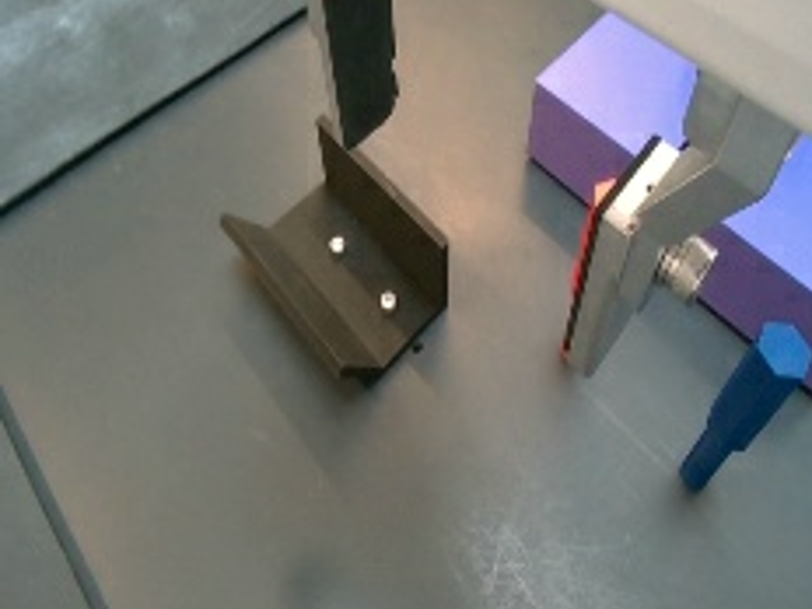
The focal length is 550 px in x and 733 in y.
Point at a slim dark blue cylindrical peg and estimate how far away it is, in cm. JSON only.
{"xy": [778, 358], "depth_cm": 22.6}
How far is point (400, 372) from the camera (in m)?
0.338
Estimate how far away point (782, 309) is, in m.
0.316
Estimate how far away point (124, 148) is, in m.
0.421
